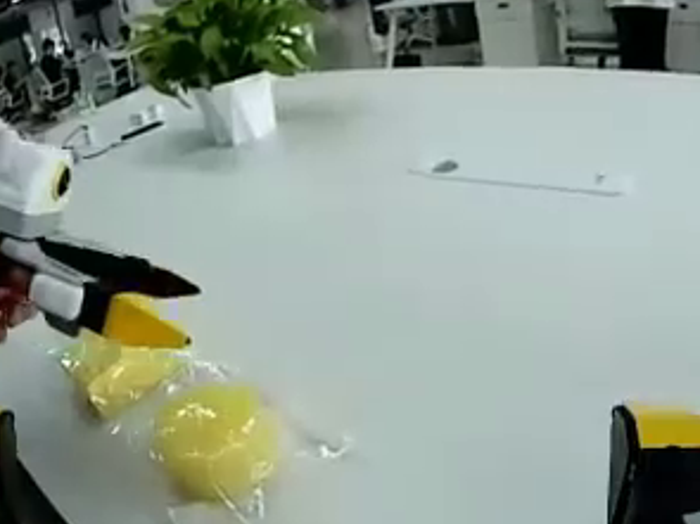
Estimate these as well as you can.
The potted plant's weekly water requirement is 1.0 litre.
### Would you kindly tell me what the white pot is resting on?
The white pot is on the white table.

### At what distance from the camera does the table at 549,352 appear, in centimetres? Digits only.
35.3

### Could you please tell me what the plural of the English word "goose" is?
The plural of "goose" is "geese".

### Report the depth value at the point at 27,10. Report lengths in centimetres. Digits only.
442.6

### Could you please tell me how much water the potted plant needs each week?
The potted plant needs 1.0 litre of water each week.

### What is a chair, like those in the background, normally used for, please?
Sitting on

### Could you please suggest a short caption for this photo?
Robot grippers at a white table

